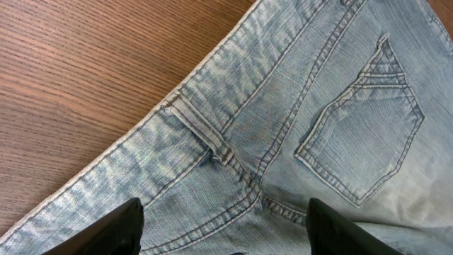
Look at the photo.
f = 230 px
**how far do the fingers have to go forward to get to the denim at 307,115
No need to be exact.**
11 cm

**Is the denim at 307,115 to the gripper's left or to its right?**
right

